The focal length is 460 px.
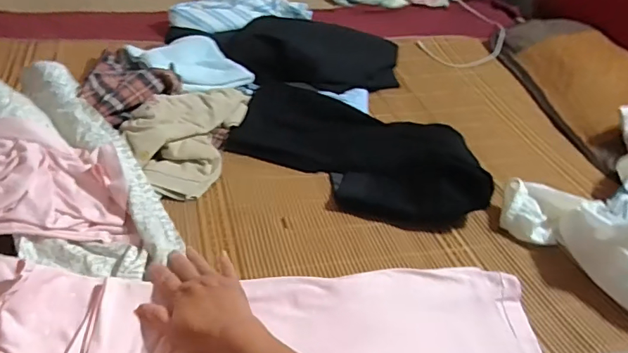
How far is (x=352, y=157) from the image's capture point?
817 millimetres

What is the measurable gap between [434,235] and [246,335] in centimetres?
39.0

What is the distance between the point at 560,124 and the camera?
1049mm

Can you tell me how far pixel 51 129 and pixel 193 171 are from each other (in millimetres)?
216

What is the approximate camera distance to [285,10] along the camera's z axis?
3.948 feet

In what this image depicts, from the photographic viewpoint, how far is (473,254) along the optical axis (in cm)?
71.0

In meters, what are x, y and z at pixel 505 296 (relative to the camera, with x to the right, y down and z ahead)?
(0.264, 0.167, 0.634)

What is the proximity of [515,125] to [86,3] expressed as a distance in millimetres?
1216

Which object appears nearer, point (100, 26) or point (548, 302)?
point (548, 302)

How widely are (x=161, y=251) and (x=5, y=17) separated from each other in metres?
0.921

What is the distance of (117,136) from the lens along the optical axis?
2.402 feet

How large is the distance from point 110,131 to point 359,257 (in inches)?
17.39

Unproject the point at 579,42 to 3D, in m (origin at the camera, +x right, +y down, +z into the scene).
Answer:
(0.662, -0.327, 1.229)

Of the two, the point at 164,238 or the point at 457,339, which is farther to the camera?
the point at 164,238

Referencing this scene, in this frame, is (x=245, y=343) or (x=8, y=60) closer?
(x=245, y=343)

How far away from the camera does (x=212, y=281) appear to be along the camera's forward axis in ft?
1.731

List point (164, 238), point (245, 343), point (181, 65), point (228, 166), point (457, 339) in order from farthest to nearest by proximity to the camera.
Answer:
point (181, 65) > point (228, 166) > point (164, 238) > point (457, 339) > point (245, 343)

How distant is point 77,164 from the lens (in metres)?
0.656

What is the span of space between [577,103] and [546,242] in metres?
0.508

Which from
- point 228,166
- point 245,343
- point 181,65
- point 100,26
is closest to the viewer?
point 245,343

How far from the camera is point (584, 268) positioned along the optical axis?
2.183 ft

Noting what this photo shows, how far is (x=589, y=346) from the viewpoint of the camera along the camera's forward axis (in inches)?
22.43

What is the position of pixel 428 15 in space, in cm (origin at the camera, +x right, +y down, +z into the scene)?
(36.6, -50.9, 157.3)
